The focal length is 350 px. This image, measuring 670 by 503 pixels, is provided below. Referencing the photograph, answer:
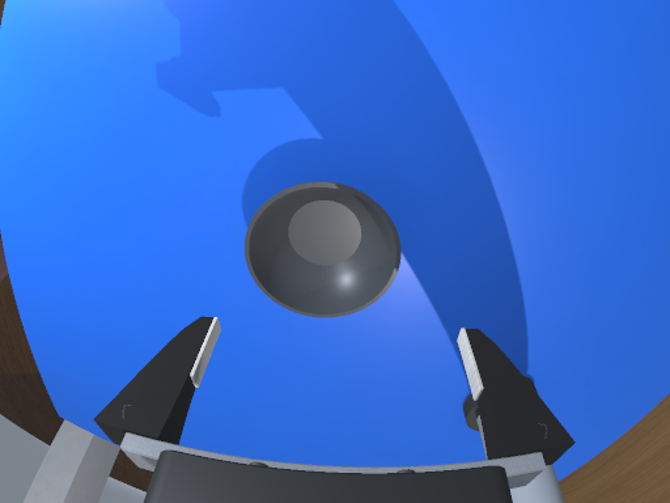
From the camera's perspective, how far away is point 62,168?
0.727 ft

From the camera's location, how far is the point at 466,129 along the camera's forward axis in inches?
8.06

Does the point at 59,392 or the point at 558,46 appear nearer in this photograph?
the point at 558,46

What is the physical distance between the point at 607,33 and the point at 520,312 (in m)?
0.245

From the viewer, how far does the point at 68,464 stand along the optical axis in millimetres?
1185

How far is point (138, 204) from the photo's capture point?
0.239m

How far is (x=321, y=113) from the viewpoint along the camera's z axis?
0.204m

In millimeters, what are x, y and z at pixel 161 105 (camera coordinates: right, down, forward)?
(-117, -99, 201)

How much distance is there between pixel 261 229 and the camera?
0.221m

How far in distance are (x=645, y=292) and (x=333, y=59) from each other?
38.4cm

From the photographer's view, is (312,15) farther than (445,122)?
No

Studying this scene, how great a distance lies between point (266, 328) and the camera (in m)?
0.297

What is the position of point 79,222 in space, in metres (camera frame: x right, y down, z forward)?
(-0.225, -0.026, 0.247)

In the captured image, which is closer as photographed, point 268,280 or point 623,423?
point 268,280

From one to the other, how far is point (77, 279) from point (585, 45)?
476 millimetres

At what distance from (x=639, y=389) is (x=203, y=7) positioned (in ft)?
2.293

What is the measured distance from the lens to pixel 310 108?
0.665 feet

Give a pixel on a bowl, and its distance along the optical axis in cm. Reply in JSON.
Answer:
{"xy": [322, 249], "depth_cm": 24.9}
